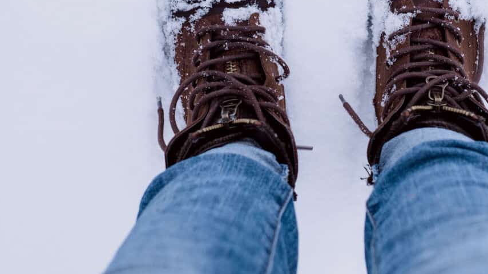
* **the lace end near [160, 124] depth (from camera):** 64.9 cm
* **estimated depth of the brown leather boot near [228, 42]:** 64.5 cm
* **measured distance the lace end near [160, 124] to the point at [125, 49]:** 9.8 cm
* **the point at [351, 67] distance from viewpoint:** 69.6 cm
